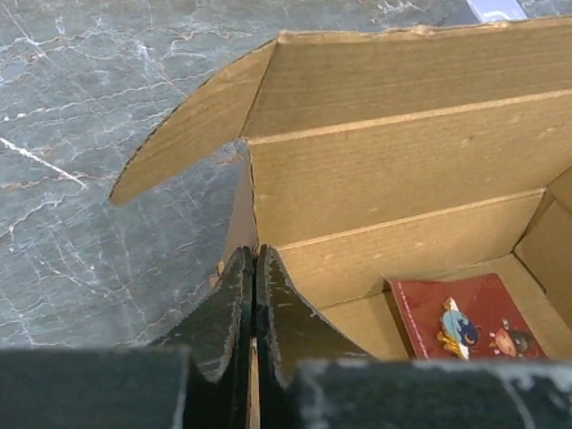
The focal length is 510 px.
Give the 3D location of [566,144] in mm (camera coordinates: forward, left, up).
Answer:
(209, -114, 28)

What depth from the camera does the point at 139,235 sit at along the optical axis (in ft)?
0.813

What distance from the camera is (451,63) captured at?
0.130 m

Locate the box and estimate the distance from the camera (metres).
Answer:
[423, 146], 0.171 metres

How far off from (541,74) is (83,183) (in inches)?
7.99

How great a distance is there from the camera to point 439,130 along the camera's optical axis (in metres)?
0.165

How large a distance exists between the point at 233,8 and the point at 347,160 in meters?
0.195

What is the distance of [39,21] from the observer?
26.8 cm

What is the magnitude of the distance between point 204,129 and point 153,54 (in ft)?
0.620

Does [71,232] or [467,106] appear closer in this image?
[467,106]

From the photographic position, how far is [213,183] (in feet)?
0.886

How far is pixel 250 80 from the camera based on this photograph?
11.0 centimetres

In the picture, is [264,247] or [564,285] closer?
[264,247]

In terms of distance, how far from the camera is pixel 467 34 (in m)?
0.120

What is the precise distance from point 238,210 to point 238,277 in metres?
0.046

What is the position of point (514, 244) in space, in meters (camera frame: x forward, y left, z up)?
(0.282, -0.125, -0.016)

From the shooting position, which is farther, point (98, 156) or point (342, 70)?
point (98, 156)

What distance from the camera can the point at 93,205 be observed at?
245 millimetres
